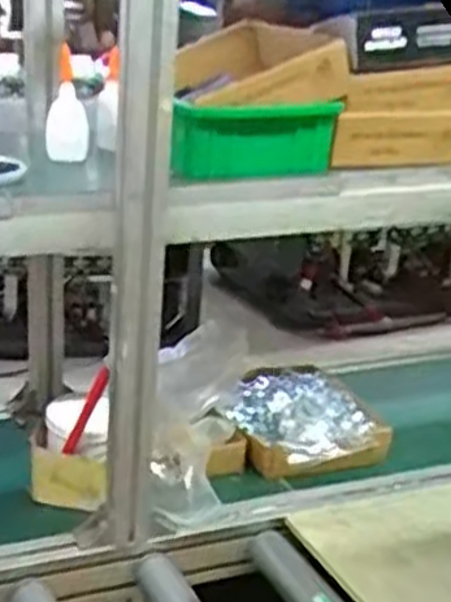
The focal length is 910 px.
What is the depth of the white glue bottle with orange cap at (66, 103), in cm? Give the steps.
Edges: (66, 43), (65, 163)
Actual span ≈ 13.1 cm
Span in pixels = √((66 − 65)² + (163 − 43)²) = 120 px
Depth = focal length × actual span ÷ span in pixels = 910 × 13.1 ÷ 120 = 99.3 cm
